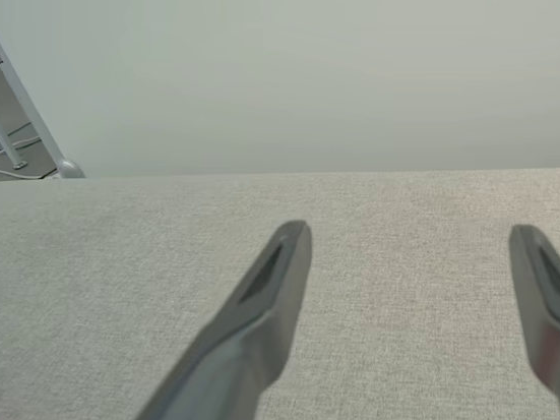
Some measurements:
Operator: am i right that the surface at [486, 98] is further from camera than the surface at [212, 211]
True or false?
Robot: True.
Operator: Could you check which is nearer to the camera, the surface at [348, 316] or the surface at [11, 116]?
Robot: The surface at [348, 316].
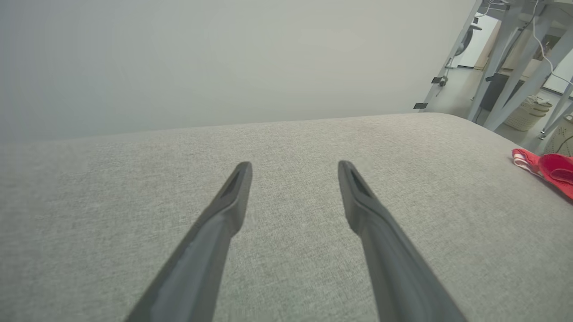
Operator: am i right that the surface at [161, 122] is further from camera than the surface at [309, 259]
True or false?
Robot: True.
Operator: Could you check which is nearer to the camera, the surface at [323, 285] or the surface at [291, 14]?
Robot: The surface at [323, 285].
